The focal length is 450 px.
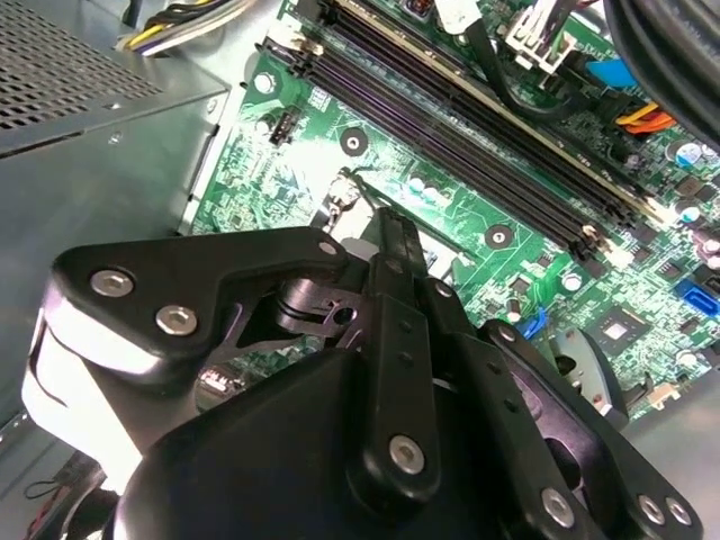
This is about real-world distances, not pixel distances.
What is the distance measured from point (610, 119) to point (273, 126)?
0.127 metres

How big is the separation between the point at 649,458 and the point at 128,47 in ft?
0.995

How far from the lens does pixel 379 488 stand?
0.060 meters

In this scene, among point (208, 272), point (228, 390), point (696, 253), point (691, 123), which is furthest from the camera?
point (228, 390)

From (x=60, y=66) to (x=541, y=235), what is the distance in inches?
7.30

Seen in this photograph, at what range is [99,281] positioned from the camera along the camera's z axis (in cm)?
7.2

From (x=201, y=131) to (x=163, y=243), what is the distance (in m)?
0.123

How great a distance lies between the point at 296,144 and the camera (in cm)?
19.3

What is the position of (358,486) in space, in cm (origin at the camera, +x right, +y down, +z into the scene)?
(0.0, 3.1, 6.3)

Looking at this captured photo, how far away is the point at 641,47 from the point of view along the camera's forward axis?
104 millimetres

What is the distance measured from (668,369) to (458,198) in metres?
0.131

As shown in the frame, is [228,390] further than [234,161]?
Yes

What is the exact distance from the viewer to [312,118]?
0.612 ft

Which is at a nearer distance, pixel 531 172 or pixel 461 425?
pixel 461 425

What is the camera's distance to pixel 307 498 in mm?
60

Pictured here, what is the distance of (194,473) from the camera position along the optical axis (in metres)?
0.056

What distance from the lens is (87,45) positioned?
157 millimetres

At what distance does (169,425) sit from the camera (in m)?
0.067

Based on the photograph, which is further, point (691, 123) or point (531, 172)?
point (531, 172)

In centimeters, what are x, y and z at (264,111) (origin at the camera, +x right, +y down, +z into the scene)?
(-4.0, -6.6, 18.8)

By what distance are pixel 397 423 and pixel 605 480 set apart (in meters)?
0.050

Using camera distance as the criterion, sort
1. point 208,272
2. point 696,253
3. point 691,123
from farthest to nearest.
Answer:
point 696,253, point 691,123, point 208,272

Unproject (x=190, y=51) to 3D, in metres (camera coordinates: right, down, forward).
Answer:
(-0.073, -0.093, 0.190)
